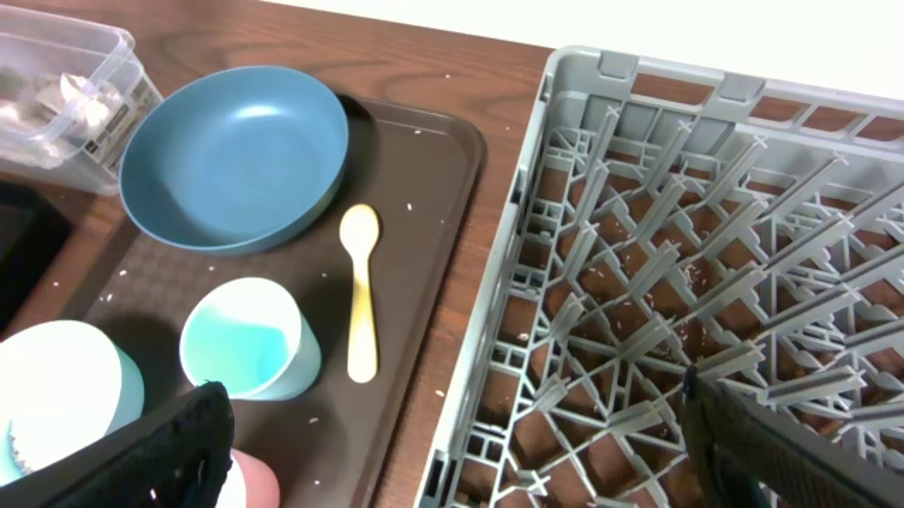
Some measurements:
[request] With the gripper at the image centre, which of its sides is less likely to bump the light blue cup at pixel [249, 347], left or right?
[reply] Right
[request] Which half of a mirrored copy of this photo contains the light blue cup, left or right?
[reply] Right
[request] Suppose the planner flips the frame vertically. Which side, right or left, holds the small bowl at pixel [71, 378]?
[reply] Left
